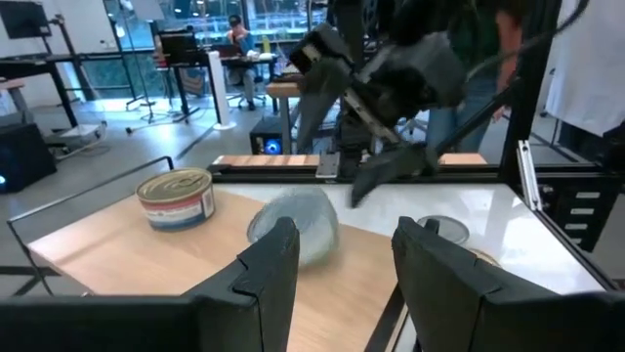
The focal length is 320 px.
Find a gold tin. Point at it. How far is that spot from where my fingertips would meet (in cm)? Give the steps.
Where the fingertips would meet: at (345, 234), depth ≈ 11.0 cm
Gold tin: at (176, 198), depth ≈ 34.6 cm
Forward = object depth - fingertip depth = 34.6 - 11.0 = 23.6 cm
Right of the fingertips ≈ -16.3 cm
Down from the fingertips ≈ 0.2 cm
Straight-line distance = √(forward² + right² + down²) = √(23.6² + (-16.3)² + 0.2²) = 28.7 cm
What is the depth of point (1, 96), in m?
2.571
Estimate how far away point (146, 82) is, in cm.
397.8
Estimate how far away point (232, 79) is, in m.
3.973
